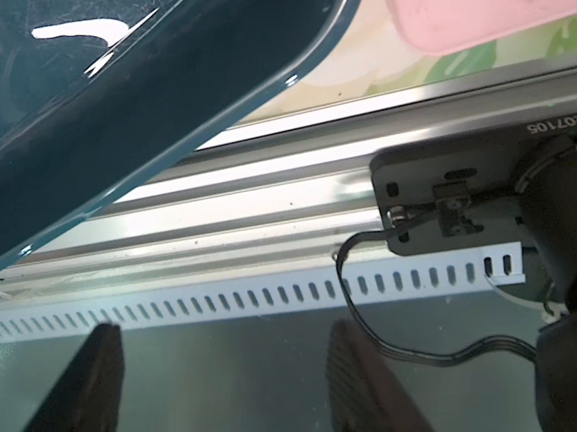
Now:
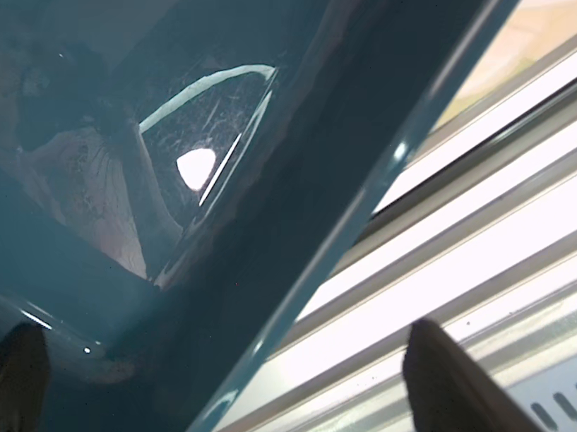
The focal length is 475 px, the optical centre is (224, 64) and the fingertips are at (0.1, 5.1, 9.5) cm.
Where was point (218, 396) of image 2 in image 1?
[16, 249]
